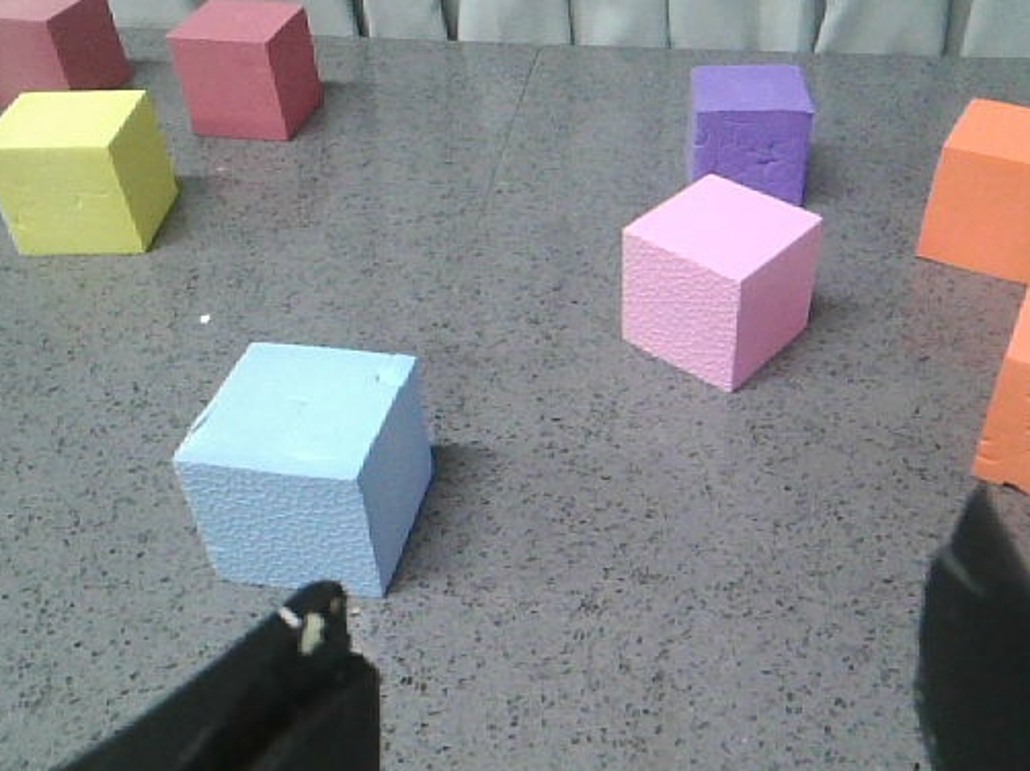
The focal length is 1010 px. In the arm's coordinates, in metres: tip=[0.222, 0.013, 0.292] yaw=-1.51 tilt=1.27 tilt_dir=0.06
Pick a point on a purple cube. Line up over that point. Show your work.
Purple cube: at (751, 111)
Spot straight below the gripper: below the image
Offset right in the image ≈ 0.060 m
Offset up in the image ≈ 0.410 m
Image right, in the arm's axes = (cos(yaw), sin(yaw)) = (cos(-1.51), sin(-1.51)) = (0.061, -0.998)
Image up, in the arm's axes = (-sin(yaw), cos(yaw)) = (0.998, 0.061)
Move = offset right * image right + offset up * image up = 0.060 * (0.061, -0.998) + 0.410 * (0.998, 0.061) = (0.413, -0.035) m
Target = tip + move = (0.222, 0.013) + (0.413, -0.035) = (0.635, -0.022) m
Distance to move = sqrt(0.413^2 + (-0.035)^2) = 0.414 m
Lined up before moving (within 0.02 m)? 0.414 >= 0.02, so no
